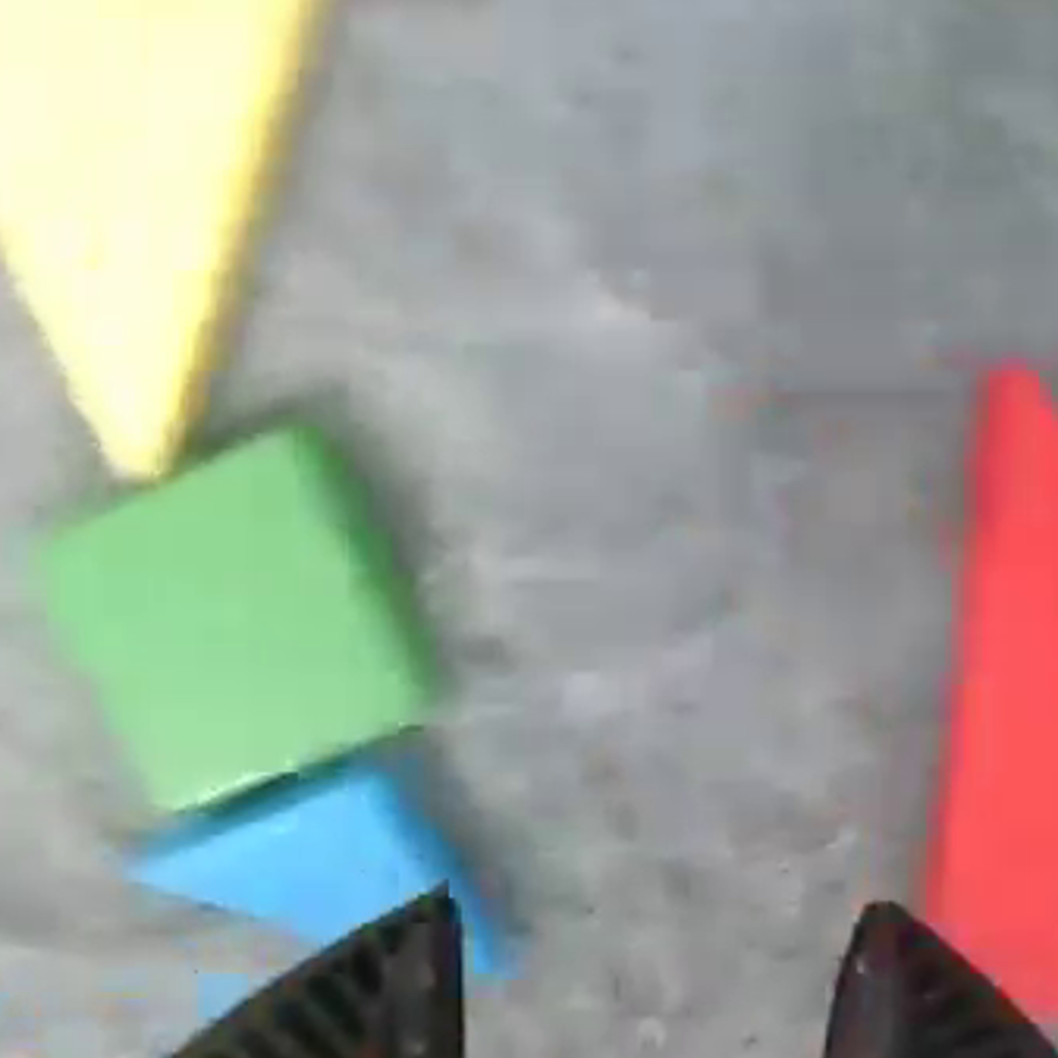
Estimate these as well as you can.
Would cropping away the left half of this picture keep the green square in view?

no

Suppose the picture is shown in a mirror. Does the yellow triangle then appear on the right?

yes

To drag the yellow triangle toward the middle of the image, which side of it do you hold, left or right?

right

With y measured upward from the image's bottom edge, which of the yellow triangle or the green square comes first when sorting by y descending?

the yellow triangle

